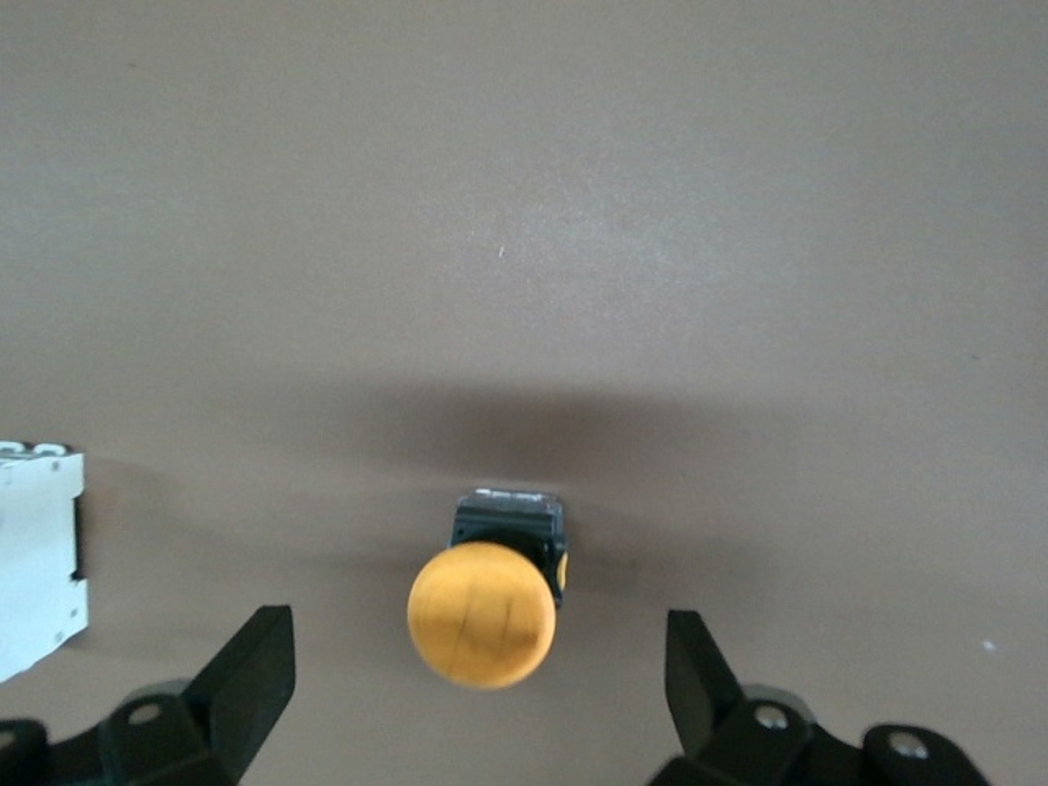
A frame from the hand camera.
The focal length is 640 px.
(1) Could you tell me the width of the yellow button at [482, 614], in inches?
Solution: 1.5 inches
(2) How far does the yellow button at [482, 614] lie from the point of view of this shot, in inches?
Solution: 6.5 inches
